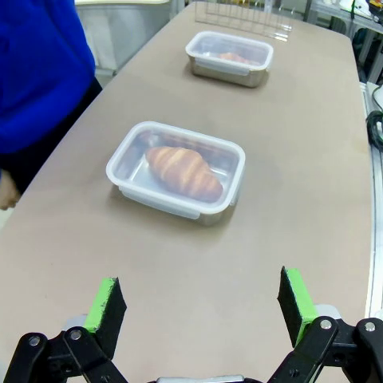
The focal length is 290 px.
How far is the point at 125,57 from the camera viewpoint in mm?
2211

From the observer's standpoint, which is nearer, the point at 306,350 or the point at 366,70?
the point at 306,350

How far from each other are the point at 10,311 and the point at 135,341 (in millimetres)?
200

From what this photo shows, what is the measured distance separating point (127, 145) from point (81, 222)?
0.142m

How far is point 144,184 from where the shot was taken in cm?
47.3

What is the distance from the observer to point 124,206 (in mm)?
451

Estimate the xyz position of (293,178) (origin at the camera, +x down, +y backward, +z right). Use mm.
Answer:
(-23, -484, 177)

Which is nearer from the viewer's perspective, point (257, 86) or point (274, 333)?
point (274, 333)

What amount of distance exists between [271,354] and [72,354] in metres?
0.324

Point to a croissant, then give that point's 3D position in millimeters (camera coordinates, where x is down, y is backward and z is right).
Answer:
(183, 171), at (-30, -436, -13)

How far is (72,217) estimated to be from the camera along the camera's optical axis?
43.9 cm

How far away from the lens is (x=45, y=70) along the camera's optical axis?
46.2 centimetres

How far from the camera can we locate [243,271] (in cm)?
39.3

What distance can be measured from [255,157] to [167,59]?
1.226 feet

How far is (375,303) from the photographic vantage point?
0.479 metres

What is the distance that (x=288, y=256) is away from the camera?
405 mm

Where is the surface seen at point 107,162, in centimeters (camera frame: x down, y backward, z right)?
(-5.2, -50.2, -15.0)

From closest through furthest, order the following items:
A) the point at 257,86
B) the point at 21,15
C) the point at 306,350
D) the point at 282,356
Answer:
the point at 306,350 < the point at 282,356 < the point at 21,15 < the point at 257,86
